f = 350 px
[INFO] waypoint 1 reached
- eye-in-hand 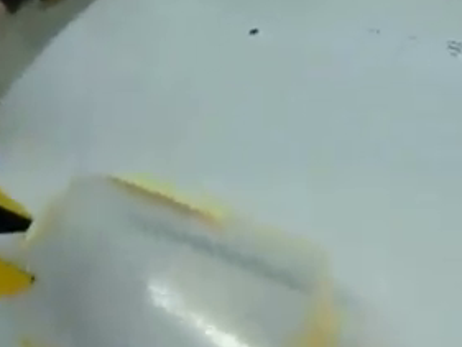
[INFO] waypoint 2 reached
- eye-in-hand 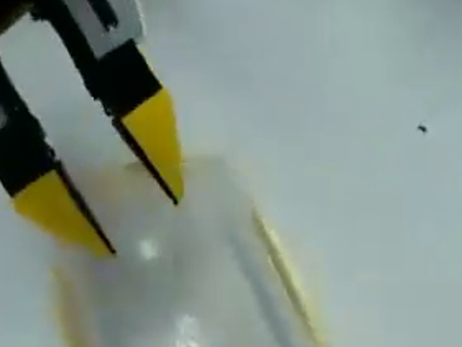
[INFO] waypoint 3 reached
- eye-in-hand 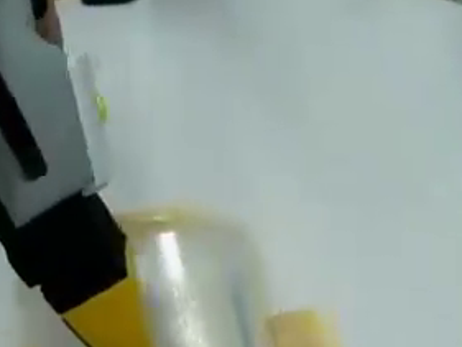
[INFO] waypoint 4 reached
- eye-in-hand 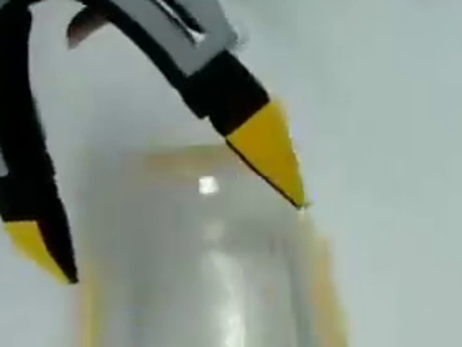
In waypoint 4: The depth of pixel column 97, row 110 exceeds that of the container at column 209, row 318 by 0.117 m.
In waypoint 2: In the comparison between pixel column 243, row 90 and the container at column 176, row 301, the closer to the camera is the container at column 176, row 301.
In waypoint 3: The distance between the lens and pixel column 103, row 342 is 0.082 m.
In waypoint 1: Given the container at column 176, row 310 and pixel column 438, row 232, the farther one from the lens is the container at column 176, row 310.
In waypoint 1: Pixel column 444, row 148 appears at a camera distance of 0.214 m.
